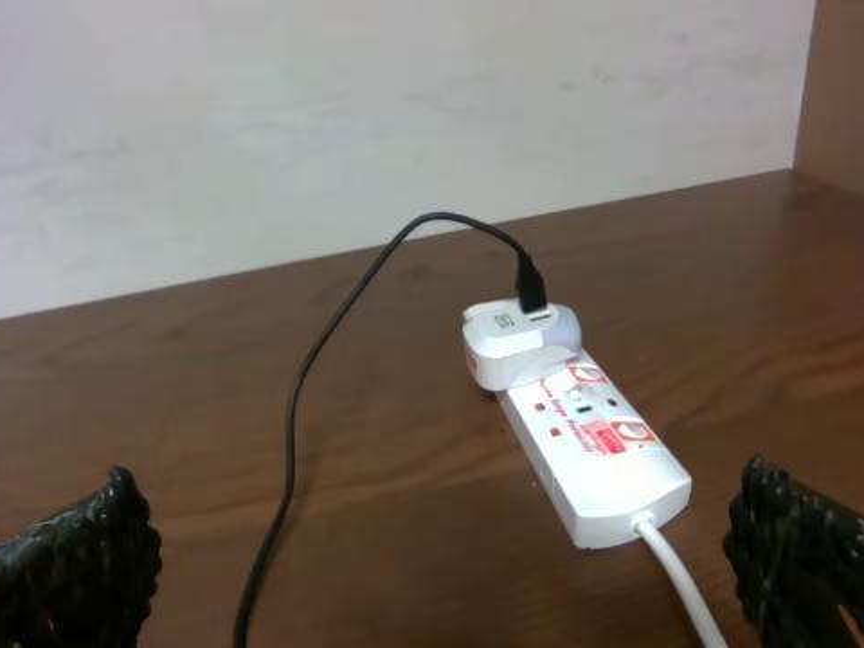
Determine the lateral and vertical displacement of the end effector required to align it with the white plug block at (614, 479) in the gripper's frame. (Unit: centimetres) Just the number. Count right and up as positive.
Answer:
(+8.7, -11.5)
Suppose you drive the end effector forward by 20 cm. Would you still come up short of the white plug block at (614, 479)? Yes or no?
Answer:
no
